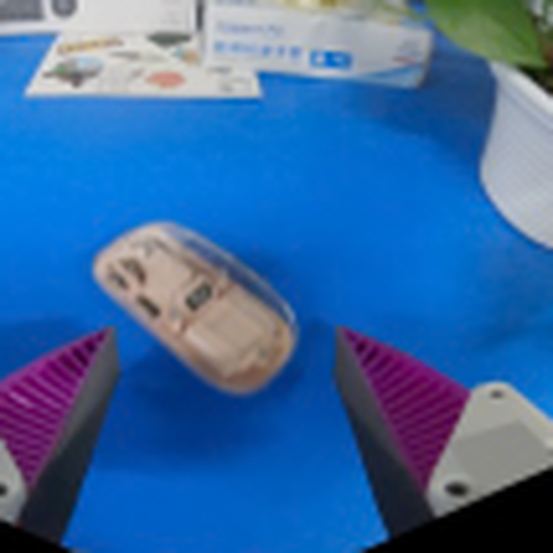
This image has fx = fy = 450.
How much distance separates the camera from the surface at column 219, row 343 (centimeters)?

21.1

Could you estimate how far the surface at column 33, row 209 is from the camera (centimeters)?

25.4

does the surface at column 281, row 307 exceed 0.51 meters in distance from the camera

No

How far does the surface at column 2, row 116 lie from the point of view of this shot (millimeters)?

304

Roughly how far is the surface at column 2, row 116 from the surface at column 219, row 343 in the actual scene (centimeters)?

26.7

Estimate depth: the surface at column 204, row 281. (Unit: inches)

8.9

